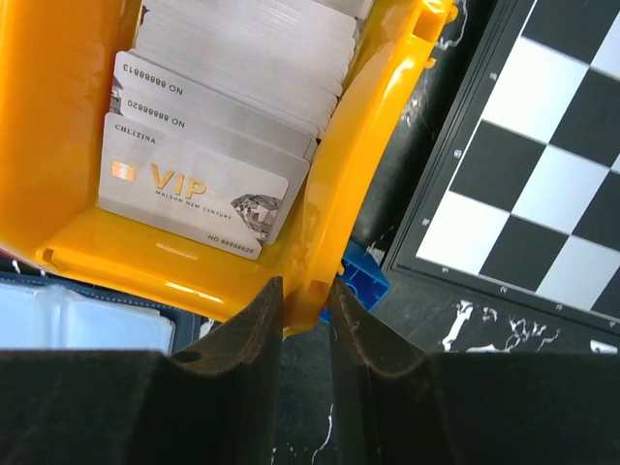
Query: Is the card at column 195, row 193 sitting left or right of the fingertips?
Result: Left
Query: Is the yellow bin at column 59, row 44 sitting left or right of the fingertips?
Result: Left
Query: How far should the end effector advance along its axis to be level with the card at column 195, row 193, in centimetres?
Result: 5.1 centimetres
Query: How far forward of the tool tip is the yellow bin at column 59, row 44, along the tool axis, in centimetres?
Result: 5.4 centimetres
